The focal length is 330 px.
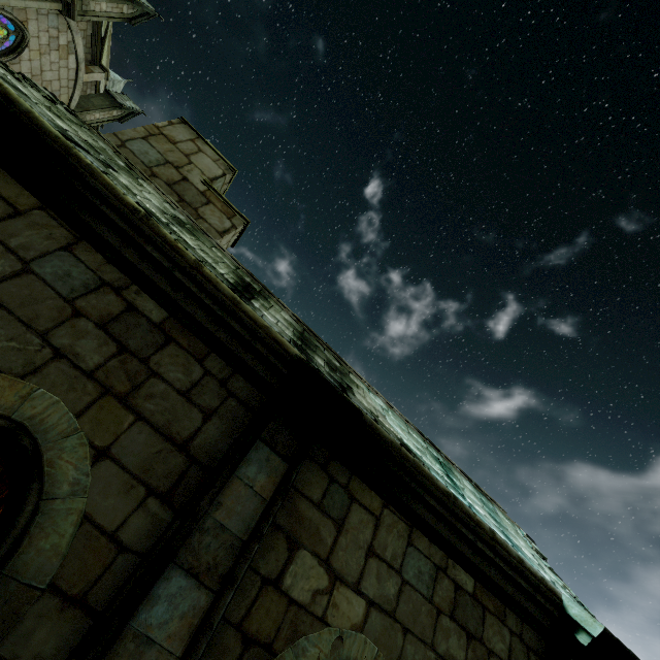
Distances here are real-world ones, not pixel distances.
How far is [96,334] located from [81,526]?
1.22 m

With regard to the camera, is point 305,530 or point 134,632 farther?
point 305,530

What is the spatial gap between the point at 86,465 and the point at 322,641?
1995 millimetres

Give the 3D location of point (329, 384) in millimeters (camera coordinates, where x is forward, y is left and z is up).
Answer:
(2662, 4, -437)

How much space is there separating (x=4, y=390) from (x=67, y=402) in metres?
0.31

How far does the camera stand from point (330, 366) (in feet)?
15.1

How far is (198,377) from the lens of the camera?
8.64 feet

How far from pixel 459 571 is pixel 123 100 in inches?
1157

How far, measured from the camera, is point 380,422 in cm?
411

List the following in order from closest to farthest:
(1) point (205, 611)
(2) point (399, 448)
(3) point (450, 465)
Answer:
(1) point (205, 611) < (2) point (399, 448) < (3) point (450, 465)

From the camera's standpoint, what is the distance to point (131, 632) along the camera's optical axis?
172 centimetres

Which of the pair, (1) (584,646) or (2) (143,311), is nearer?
(2) (143,311)

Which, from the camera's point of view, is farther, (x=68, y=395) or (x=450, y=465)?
(x=450, y=465)

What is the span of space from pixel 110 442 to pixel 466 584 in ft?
11.2

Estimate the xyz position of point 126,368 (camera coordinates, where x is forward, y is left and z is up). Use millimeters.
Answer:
(2373, 1465, -278)

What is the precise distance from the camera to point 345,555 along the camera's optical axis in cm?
268

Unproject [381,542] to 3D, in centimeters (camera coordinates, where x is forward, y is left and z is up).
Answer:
(289, -45, -187)

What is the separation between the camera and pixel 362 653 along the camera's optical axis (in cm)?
242

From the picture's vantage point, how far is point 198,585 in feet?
6.42

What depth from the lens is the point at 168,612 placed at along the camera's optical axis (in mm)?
1833

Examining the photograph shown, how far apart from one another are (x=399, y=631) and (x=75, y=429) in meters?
2.86

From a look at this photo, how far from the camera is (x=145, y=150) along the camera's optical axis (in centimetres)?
531

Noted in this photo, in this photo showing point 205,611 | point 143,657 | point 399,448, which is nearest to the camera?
point 143,657
